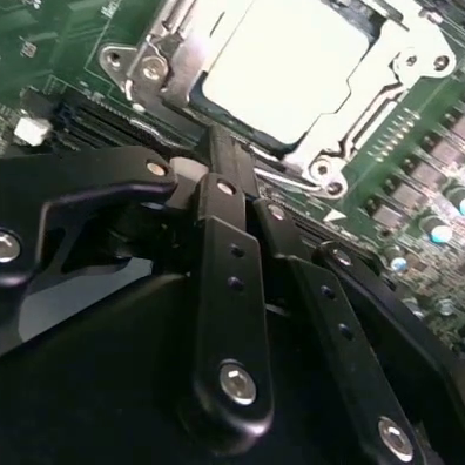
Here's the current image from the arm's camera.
Q1. What does the cpu measure across? Roughly is fine.
A1. approximately 4 centimeters

